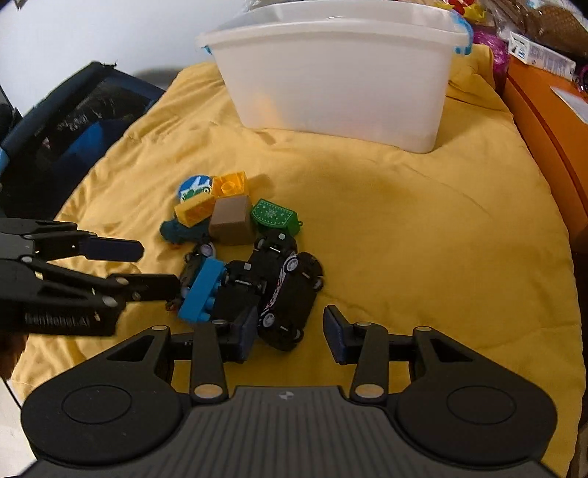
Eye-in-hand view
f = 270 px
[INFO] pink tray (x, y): Not in frame.
[INFO] spatial distance point (338, 45) to point (331, 314) (millimeters): 214
